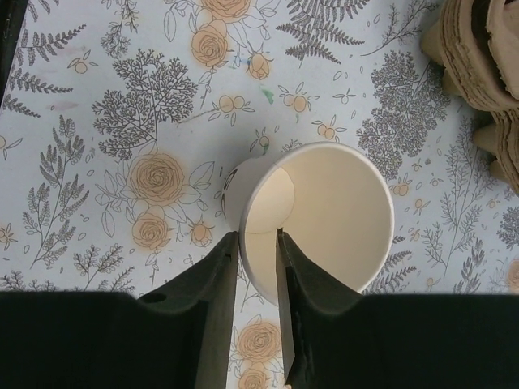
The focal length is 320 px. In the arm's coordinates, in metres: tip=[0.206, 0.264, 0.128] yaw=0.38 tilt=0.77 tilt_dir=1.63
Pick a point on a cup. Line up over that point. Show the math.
Cup: at (321, 192)
Going straight down, the gripper lands at: (217, 202)
Error right in the picture ≈ 0.061 m
Error up in the picture ≈ 0.012 m
Picture right, in the arm's axes = (cos(yaw), sin(yaw)) = (cos(0.38), sin(0.38)) = (0.929, 0.371)
Picture up, in the arm's axes = (-sin(yaw), cos(yaw)) = (-0.371, 0.929)
Move = error right * picture right + error up * picture up = 0.061 * (0.929, 0.371) + 0.012 * (-0.371, 0.929) = (0.052, 0.034) m
New position = tip + move = (0.206, 0.264) + (0.052, 0.034) = (0.258, 0.298) m
Length of the move = sqrt(0.052^2 + 0.034^2) = 0.062 m
Lined up before the move (within 0.02 m)? 0.062 >= 0.02, so no
